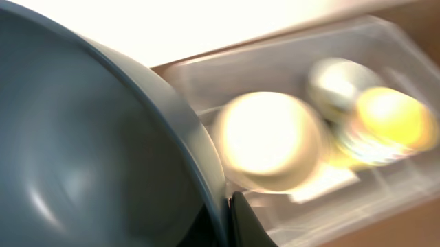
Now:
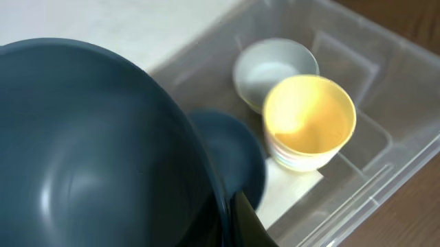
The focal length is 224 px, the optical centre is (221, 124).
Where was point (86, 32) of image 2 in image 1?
out of view
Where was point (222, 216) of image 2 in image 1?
on the gripper
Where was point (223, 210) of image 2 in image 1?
on the gripper
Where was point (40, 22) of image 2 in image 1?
out of view
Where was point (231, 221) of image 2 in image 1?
on the gripper
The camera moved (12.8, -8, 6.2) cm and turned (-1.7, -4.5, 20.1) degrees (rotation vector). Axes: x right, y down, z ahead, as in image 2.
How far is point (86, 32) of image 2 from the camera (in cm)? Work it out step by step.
Match in image 1: out of view, so can't triangulate
Depth by eye ≈ 34.1 cm
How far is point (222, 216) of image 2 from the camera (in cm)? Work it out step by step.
Match in image 1: it moves with the camera, so can't triangulate
Depth by eye ≈ 7.2 cm
